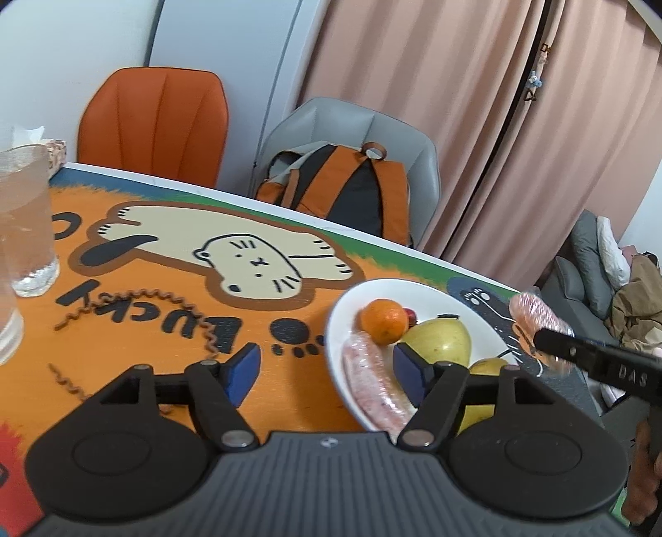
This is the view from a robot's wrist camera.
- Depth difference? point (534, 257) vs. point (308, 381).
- I'd say 142.8 cm.
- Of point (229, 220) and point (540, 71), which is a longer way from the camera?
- Point (540, 71) is the farther one.
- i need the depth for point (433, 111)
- 124.0 cm or so.
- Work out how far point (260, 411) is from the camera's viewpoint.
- The depth is 20.1 cm.
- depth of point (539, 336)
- Around 17.2 cm.
